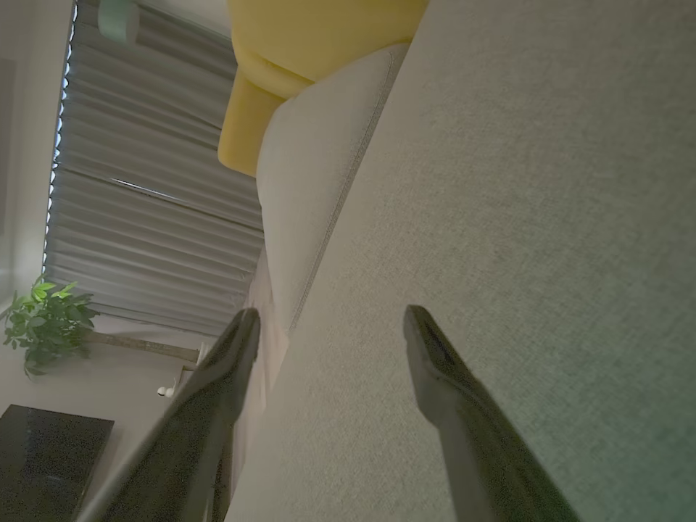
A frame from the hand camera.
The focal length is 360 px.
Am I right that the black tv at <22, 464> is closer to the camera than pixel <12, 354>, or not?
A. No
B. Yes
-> B. Yes
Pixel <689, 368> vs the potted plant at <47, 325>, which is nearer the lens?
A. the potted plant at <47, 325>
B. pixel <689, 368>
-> B. pixel <689, 368>
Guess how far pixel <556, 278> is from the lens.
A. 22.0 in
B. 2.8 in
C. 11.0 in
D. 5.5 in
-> D. 5.5 in
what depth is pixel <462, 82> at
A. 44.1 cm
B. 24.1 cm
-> B. 24.1 cm
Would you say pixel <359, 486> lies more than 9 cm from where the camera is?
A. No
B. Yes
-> B. Yes
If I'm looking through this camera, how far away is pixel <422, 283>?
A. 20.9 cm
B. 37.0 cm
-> A. 20.9 cm
